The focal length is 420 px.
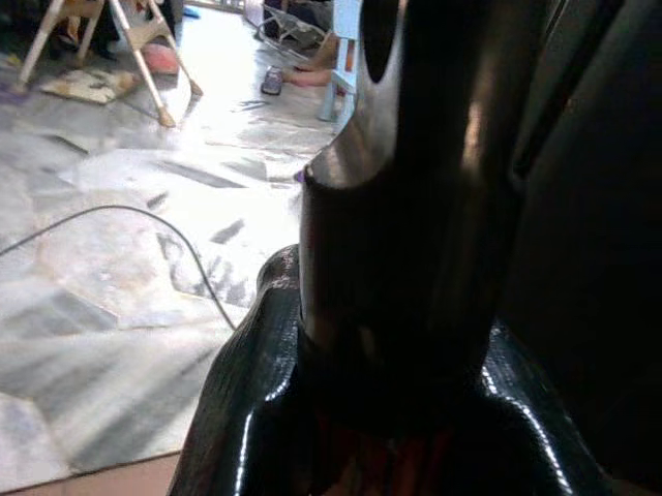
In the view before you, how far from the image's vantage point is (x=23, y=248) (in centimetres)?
109.4

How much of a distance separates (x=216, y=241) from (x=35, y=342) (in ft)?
1.76

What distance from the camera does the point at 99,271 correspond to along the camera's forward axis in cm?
109.1

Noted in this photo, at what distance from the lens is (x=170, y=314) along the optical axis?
1027 mm

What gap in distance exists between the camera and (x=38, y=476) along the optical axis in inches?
27.90

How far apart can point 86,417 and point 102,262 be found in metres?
0.45

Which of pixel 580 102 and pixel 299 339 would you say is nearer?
pixel 299 339

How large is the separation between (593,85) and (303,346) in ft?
2.22

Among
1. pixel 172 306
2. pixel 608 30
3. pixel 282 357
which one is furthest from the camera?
pixel 172 306

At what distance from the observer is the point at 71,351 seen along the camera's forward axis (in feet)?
2.93

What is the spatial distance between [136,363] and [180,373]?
0.10 metres

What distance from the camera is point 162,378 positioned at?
0.89 meters

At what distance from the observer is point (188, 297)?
1087 mm

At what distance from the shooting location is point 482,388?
0.06 meters

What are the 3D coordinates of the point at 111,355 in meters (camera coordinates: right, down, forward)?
(-0.489, 0.244, 0.906)

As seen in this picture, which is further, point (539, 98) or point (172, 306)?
point (172, 306)

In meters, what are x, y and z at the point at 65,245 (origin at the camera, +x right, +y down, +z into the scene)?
(-0.740, 0.003, 1.139)

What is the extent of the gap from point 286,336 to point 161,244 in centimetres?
126.9

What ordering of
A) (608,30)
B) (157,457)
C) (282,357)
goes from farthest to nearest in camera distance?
(157,457) → (608,30) → (282,357)

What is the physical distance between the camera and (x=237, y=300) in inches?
43.96

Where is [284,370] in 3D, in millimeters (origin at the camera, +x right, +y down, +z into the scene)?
(-7, 18, 60)

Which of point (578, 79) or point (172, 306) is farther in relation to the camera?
point (172, 306)

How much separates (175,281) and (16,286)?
1.175ft
